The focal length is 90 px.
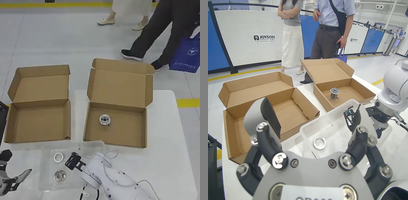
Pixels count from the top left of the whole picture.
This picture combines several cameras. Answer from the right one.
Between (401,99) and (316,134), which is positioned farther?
(316,134)

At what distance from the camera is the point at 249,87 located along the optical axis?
1.814 feet

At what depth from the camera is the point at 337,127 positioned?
1.367 feet

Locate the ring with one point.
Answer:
[320, 142]

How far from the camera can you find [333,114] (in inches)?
15.56

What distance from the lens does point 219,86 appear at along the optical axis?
4.851ft

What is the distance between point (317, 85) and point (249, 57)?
76.54 inches

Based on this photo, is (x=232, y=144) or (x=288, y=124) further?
(x=288, y=124)

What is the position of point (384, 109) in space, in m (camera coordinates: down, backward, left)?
(0.026, -0.240, -0.215)

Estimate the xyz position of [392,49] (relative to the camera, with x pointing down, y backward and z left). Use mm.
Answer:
(-2362, -3836, -3935)

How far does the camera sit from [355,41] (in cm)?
272.3

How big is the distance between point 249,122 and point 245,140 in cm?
34.4

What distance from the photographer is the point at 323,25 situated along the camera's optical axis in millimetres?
909

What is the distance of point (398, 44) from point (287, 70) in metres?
5.221

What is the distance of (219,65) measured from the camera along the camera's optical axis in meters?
1.655

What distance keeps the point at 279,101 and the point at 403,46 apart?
19.579ft

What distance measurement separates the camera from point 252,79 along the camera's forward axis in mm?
554

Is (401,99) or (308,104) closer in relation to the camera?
(401,99)
